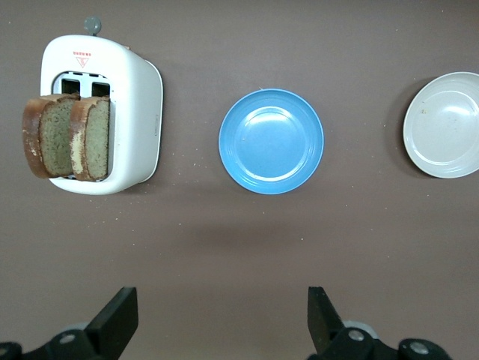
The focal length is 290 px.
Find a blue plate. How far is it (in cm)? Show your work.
Location: (272, 136)
Edge pixels: (218, 141), (323, 141)
Span in pixels = 323 − 218 = 105 px
Physical span ≈ 19.7 cm
Distance from the camera = focal length × physical span / span in pixels = 290 × 19.7 / 105 = 54.4 cm
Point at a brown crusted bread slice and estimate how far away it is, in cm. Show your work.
Location: (46, 127)
Edge pixels: (44, 177), (52, 94)
Span in pixels = √((52 − 44)² + (177 − 94)²) = 83 px
Physical span ≈ 10.2 cm
Distance from the camera = focal length × physical span / span in pixels = 290 × 10.2 / 83 = 35.6 cm
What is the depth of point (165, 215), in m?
0.60
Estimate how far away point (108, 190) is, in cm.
42.6
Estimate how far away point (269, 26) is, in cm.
53.2
